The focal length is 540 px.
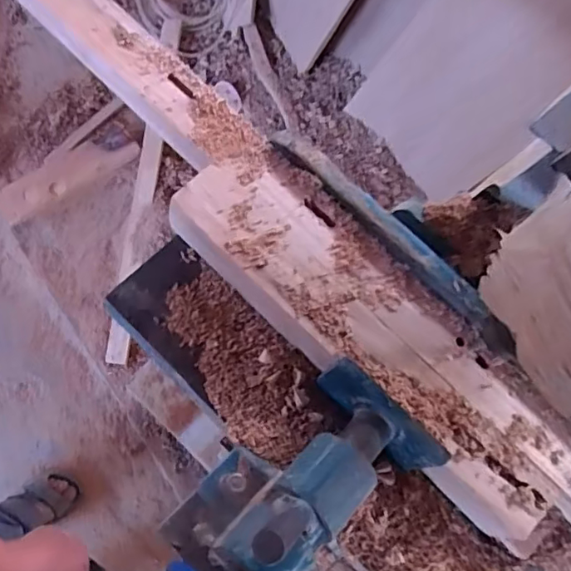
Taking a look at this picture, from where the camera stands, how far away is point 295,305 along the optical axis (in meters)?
0.514

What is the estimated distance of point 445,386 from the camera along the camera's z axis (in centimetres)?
52.2

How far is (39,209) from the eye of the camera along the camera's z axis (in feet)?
4.563

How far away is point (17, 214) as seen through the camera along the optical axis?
1377mm

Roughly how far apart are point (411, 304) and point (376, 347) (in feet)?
0.181

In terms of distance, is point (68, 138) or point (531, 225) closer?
point (531, 225)

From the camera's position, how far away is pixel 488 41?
137.9 cm

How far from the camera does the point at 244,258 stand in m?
0.518

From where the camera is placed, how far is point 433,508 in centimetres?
53.4

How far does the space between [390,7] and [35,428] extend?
1364 mm

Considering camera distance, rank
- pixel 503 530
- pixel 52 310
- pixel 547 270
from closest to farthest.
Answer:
pixel 547 270, pixel 503 530, pixel 52 310

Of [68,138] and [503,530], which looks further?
[68,138]

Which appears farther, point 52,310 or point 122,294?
point 52,310

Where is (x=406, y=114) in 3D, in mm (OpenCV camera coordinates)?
(284, -428, 1520)

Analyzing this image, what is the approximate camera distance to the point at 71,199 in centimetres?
141.1

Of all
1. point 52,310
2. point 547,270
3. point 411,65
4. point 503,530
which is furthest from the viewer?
point 411,65

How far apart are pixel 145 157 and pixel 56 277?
422mm

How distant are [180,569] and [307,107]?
140.9 centimetres

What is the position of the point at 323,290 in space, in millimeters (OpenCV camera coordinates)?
(29, 8, 524)

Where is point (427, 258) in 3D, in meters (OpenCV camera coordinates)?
(0.124, -0.022, 0.546)

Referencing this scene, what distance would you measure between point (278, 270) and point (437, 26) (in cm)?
110.3

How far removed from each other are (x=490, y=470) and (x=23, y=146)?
1.430m

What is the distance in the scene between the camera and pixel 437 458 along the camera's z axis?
1.562 feet
